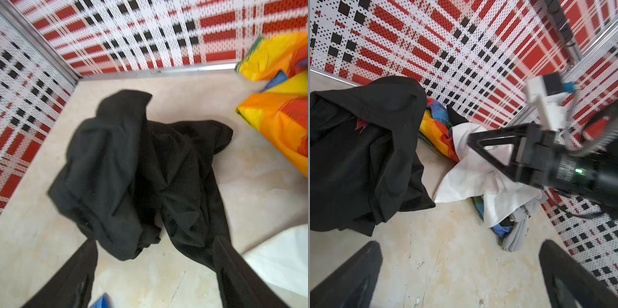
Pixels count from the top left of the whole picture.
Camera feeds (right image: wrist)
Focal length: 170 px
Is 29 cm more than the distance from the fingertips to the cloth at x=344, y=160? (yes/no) Yes
